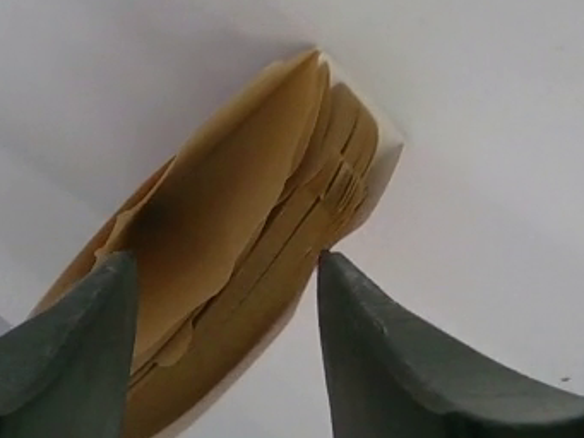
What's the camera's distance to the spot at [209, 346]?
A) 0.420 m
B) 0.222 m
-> B) 0.222 m
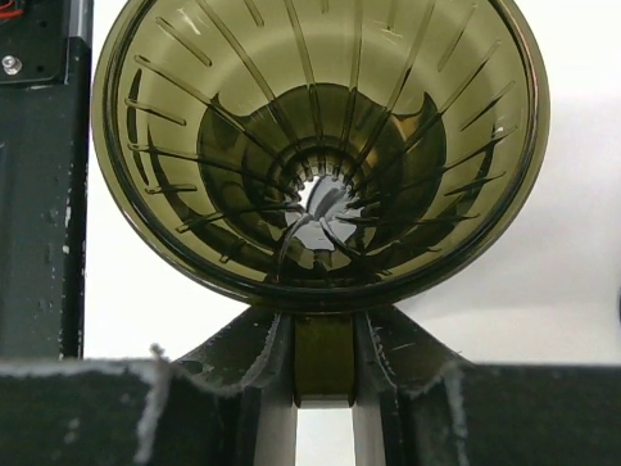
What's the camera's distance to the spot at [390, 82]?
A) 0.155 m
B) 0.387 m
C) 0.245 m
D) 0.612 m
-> A) 0.155 m
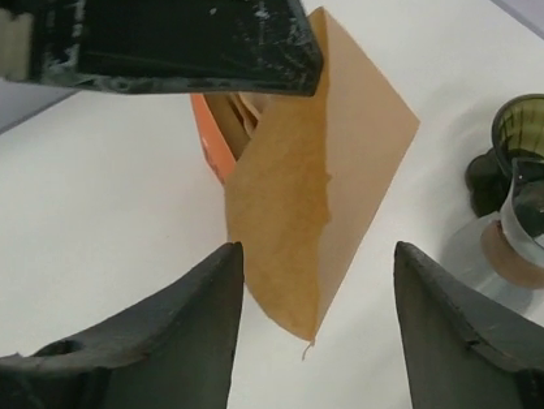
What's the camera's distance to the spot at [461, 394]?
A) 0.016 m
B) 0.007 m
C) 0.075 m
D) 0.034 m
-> C) 0.075 m
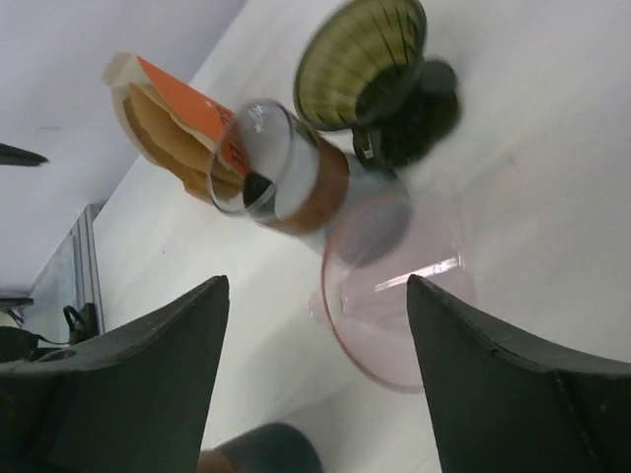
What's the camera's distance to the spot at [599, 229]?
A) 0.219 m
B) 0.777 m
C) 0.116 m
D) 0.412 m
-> A) 0.219 m
